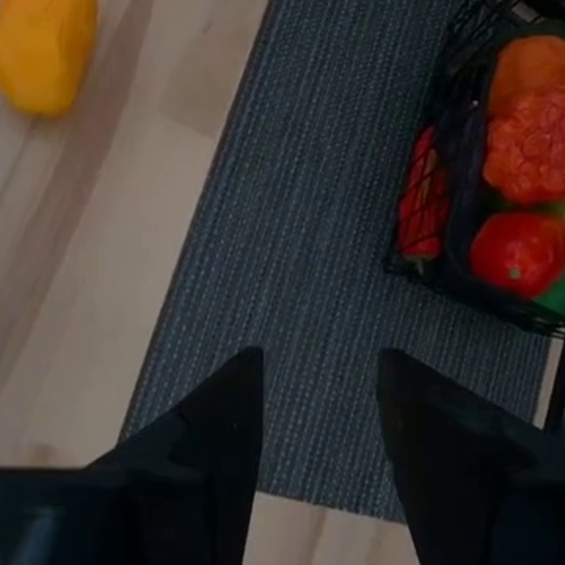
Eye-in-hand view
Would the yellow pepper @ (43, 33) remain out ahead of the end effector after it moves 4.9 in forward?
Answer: Yep.
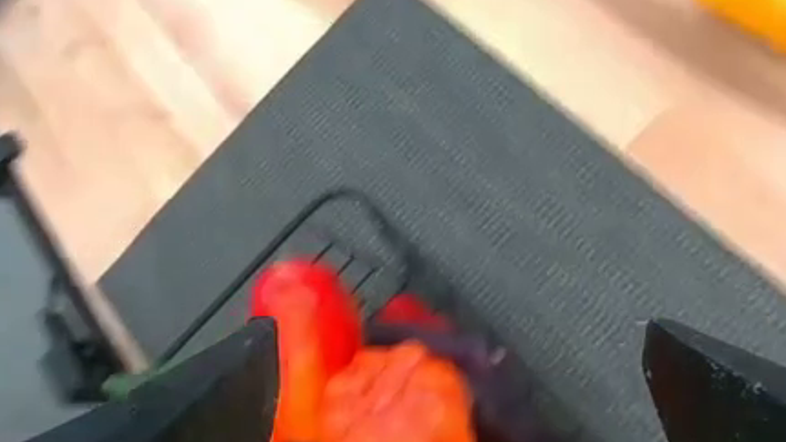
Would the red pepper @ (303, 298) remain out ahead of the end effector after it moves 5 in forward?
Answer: Yep.
